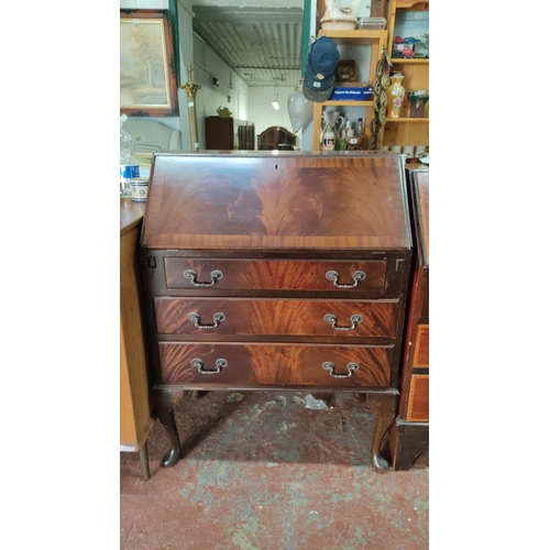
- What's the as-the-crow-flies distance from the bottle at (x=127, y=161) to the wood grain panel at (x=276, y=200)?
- About 0.74 m.
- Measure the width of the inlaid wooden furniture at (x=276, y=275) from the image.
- About 0.68 m.
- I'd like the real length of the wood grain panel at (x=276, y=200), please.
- About 0.65 m.
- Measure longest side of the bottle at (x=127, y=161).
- About 0.28 m.
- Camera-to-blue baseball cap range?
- About 2.03 m.
